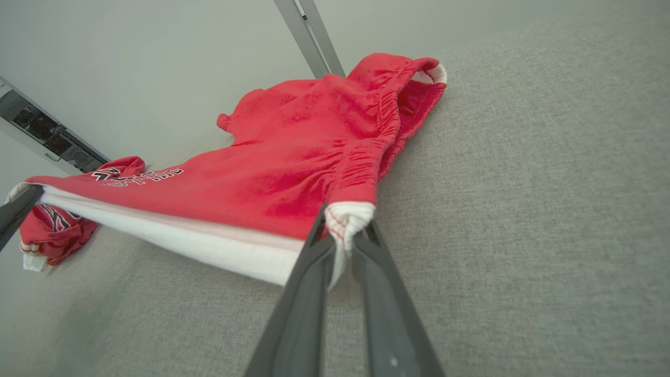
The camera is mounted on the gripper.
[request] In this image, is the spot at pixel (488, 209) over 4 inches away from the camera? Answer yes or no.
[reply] Yes.
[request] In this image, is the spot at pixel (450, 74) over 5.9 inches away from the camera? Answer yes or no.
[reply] Yes.
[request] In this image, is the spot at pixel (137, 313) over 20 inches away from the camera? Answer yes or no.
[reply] No.
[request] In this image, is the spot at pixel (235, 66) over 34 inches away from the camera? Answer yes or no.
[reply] No.
